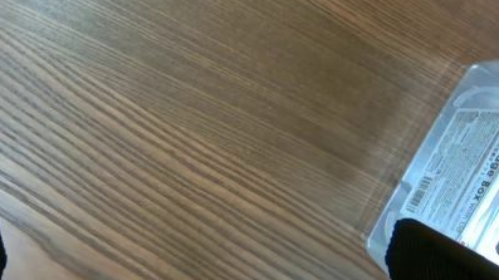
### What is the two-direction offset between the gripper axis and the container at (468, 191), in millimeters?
Right by 151mm; down by 76mm.

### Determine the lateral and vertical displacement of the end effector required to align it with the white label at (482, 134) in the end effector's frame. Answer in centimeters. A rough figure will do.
Right by 17cm; down by 6cm.

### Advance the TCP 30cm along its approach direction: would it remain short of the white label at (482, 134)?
Nope.

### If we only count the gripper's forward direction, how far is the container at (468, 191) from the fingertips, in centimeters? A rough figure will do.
11cm.

